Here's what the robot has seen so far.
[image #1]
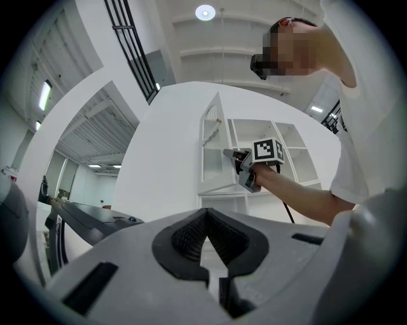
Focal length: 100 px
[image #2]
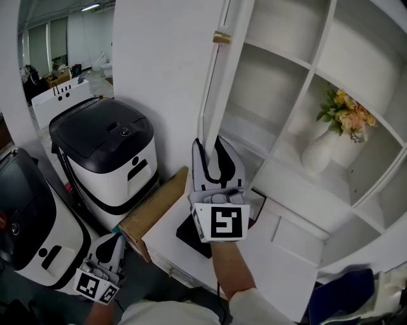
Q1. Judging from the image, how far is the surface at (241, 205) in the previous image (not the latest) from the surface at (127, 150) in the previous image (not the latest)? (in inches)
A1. Approx. 56.8 inches.

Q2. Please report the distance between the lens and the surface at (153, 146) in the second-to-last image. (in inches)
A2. Approx. 41.6 inches.

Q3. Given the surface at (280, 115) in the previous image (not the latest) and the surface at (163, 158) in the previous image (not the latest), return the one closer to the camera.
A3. The surface at (163, 158) in the previous image (not the latest).

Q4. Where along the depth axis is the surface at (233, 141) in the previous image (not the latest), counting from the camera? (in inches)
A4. Approx. 27.7 inches.

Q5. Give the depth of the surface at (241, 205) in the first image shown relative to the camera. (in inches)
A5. Approx. 22.6 inches.

